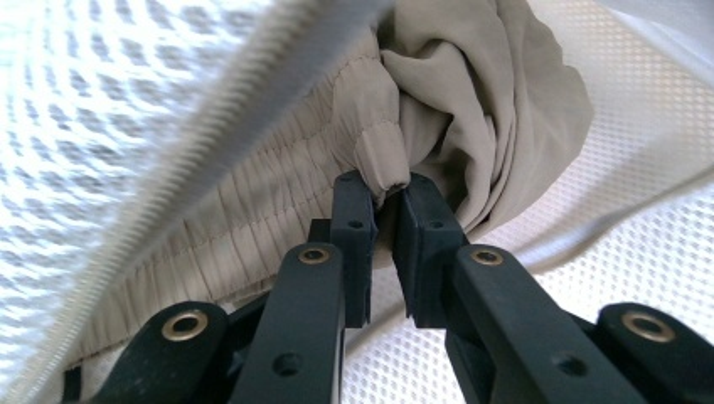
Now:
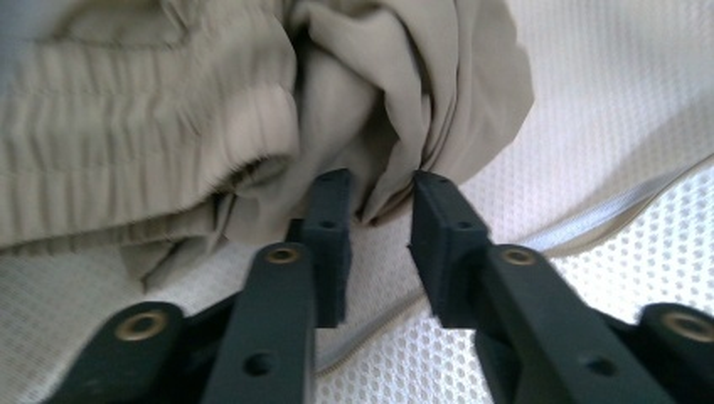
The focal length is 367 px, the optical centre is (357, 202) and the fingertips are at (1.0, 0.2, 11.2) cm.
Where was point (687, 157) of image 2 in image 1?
[634, 199]
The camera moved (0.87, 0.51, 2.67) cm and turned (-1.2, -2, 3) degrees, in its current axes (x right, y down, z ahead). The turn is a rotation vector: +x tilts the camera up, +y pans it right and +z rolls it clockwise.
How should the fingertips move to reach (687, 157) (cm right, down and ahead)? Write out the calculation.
Match in image 1: (634, 199)
Lens distortion: small
Without the rotation = (634, 199) rotated by (1.2, 2, -3) degrees = (654, 176)
Disparity in x = 654 - 687 = -33 px
Pixels from centre = 654 - 357 = 297 px
Depth = (focal length * move right - pixels from centre * move ahead) / disparity = (367 * 0.87 - 297 * 2.67) / (-33) = (319.29 - 792.99) / (-33) = -473.7 / (-33) = 14.4 cm
Right of the camera: about 13.1 cm
Down from the camera: about -1.8 cm
From the fingertips = (right, down, depth) - fingertips = (13.1, -1.8, 14.4) - (1.0, 0.2, 11.2) = (12.1, -2.0, 3.2) cm
Between the fingers? no
